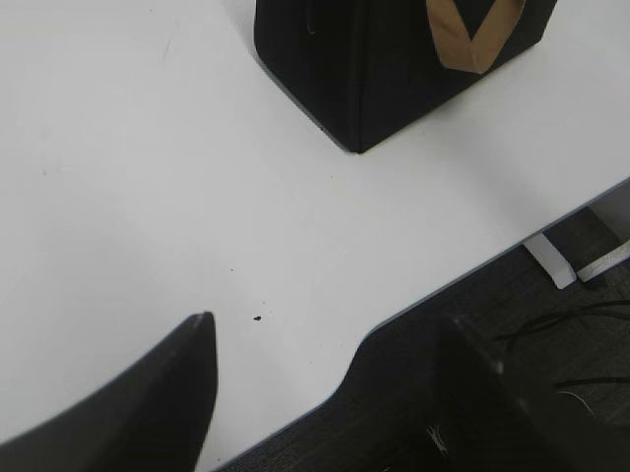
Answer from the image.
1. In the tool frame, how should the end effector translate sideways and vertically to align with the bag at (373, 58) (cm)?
right by 3.7 cm and up by 5.6 cm
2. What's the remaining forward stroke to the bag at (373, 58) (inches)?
10.2 in
